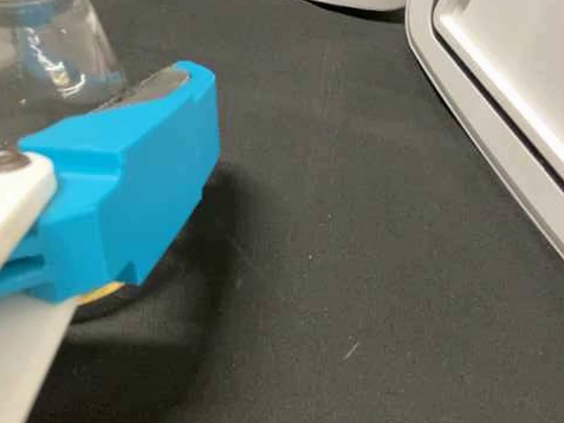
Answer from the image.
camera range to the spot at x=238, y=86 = 0.264 m
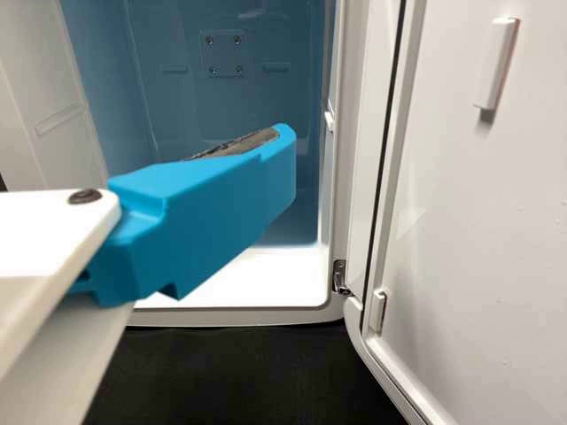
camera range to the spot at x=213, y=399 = 0.300 m
